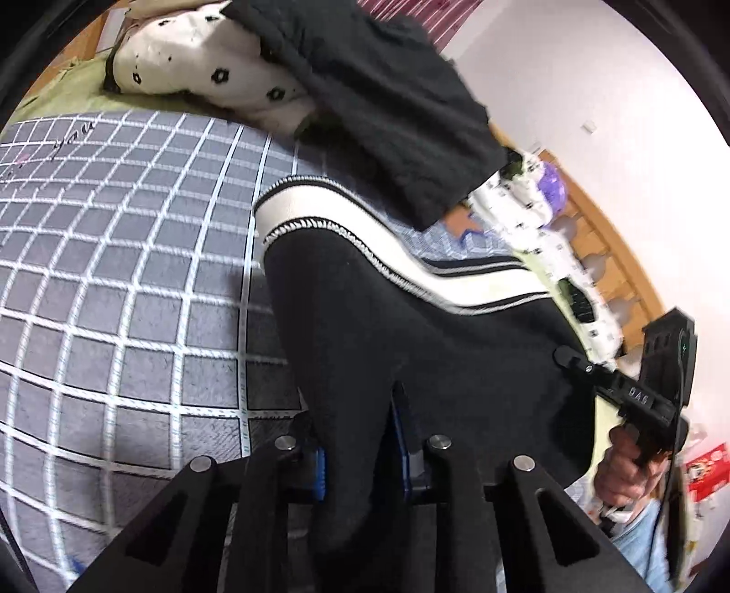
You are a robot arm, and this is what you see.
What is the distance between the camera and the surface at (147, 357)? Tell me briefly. About 13.2 cm from the camera.
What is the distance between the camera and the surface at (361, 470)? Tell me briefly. About 9.2 cm from the camera.
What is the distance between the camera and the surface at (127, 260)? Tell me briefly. About 15.1 cm from the camera.
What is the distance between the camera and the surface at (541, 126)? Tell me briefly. About 111.1 cm from the camera.
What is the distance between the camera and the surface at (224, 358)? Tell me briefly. About 16.2 cm from the camera.
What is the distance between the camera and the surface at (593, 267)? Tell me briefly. About 99.5 cm from the camera.
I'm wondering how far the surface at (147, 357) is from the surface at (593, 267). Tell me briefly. 154.2 cm
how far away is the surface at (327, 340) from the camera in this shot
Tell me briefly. About 11.1 cm from the camera.
